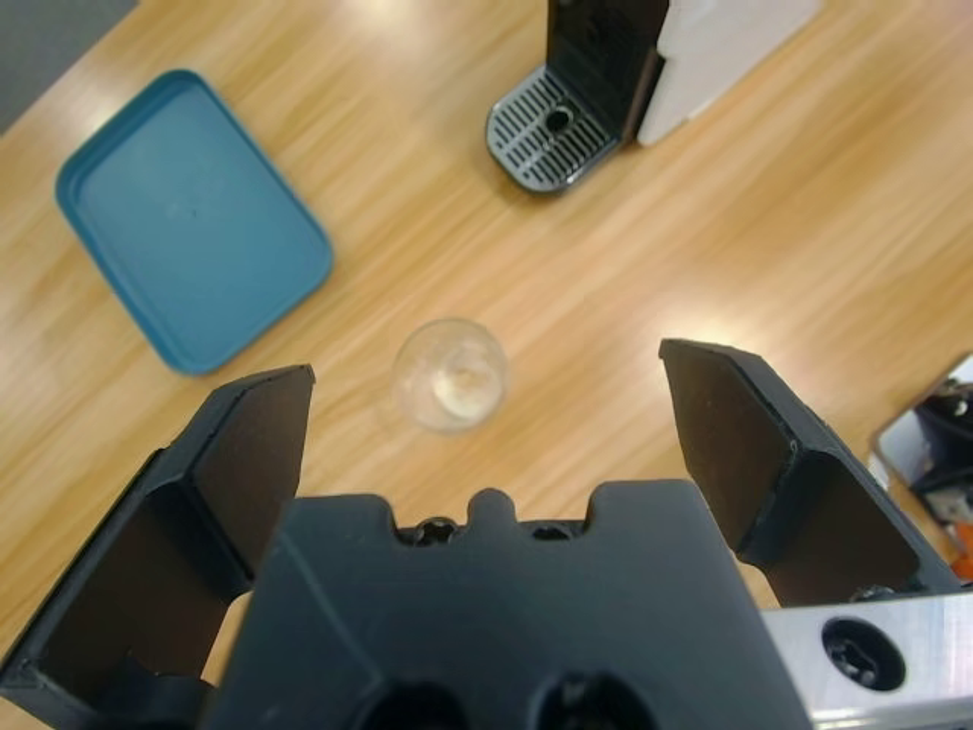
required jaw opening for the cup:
9.1 centimetres
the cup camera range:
35.7 centimetres
